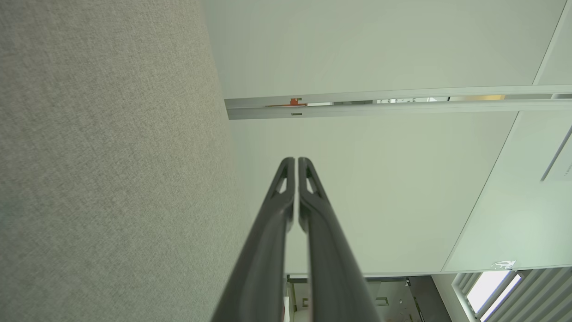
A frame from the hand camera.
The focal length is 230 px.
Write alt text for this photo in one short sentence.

A dark two-fingered gripper in front of a grey textured surface and pale panels, seen sideways.

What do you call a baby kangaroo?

A joey

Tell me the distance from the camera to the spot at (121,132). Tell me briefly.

Looks like 18 cm.

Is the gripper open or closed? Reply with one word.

Closed

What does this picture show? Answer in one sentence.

It shows a view turned on its side, with dark gripper fingers pointing towards a speckled grey surface beside large pale panels with metal edging, and part of a room in the background.

